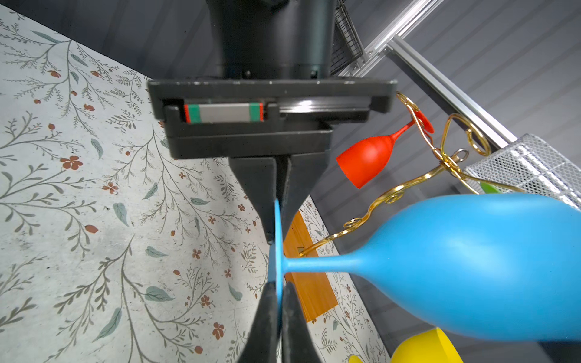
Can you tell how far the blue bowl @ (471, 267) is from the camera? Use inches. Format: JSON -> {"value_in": 3.7}
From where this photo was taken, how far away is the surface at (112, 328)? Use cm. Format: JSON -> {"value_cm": 18.8}
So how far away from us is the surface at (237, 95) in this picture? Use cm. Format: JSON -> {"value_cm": 7.6}
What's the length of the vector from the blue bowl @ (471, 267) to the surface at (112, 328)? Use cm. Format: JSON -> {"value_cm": 27.6}
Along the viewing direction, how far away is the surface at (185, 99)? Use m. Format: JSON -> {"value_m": 0.075}
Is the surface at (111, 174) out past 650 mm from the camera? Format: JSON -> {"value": false}
